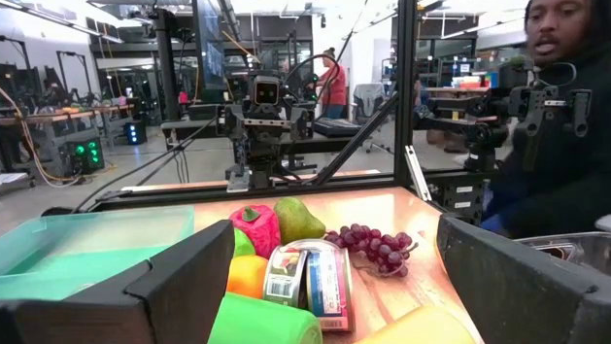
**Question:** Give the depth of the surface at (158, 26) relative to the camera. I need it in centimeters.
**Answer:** 111.9 centimeters.

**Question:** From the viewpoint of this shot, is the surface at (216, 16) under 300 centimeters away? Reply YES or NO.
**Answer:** YES.

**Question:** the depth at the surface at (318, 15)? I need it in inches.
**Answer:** 204.6 inches.

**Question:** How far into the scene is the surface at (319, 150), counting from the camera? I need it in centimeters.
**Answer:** 118.7 centimeters.

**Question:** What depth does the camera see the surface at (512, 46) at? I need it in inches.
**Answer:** 187.3 inches.

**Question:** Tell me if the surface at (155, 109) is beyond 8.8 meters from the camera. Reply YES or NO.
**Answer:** NO.

